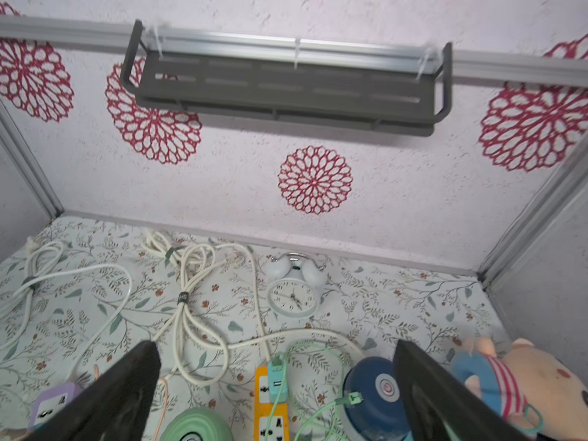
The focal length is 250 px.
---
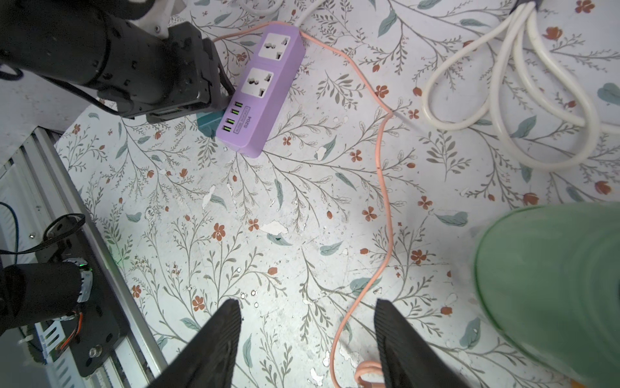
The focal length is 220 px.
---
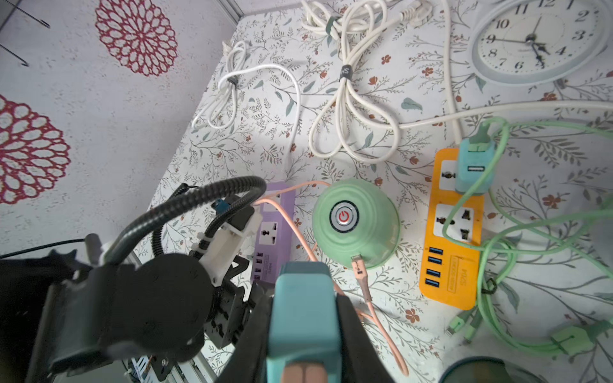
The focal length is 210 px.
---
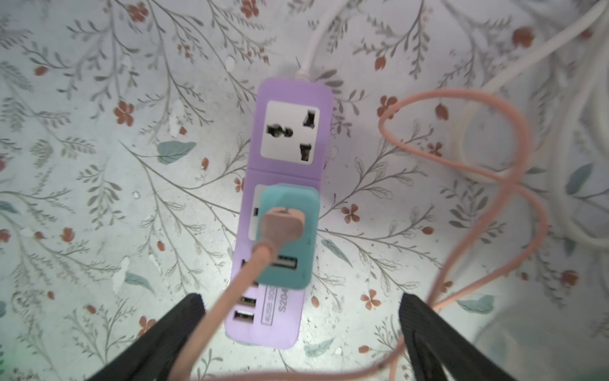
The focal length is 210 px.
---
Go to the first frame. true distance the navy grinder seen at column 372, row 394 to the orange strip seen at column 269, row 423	15.5 cm
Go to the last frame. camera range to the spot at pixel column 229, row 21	16.6 cm
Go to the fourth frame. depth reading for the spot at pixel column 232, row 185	16.8 cm
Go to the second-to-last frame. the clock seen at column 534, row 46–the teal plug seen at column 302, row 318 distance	33.1 cm
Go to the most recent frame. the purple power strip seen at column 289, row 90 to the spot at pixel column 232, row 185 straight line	8.1 cm
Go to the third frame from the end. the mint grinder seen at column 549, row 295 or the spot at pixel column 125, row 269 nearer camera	The mint grinder seen at column 549, row 295
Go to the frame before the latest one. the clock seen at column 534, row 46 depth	22.0 cm
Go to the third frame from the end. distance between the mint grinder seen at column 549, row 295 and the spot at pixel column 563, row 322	1.0 cm
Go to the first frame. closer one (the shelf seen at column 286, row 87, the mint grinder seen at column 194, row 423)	The mint grinder
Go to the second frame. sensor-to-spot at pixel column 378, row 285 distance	21.2 cm
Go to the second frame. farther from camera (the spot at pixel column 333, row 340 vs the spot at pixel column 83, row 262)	The spot at pixel column 83, row 262
